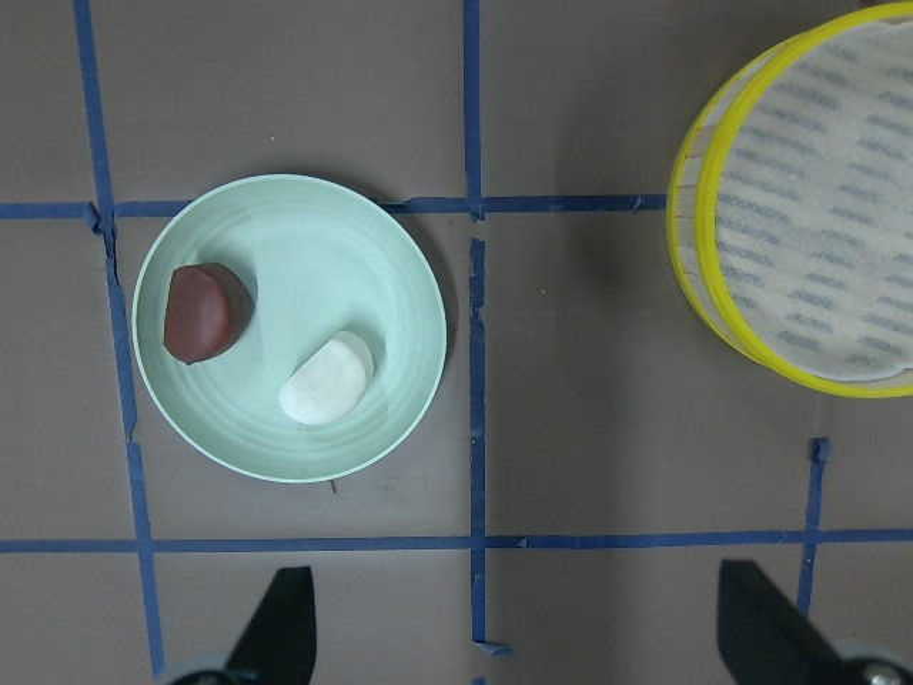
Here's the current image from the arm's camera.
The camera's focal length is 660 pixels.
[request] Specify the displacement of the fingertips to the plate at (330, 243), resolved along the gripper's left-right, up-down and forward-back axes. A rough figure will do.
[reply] left: 10 centimeters, up: 9 centimeters, forward: 28 centimeters
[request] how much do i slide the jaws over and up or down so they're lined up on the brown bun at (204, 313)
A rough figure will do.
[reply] left: 17 centimeters, up: 5 centimeters
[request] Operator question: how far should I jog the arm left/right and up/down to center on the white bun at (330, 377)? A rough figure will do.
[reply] left: 9 centimeters, up: 1 centimeter
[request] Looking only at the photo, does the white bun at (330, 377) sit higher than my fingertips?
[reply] yes
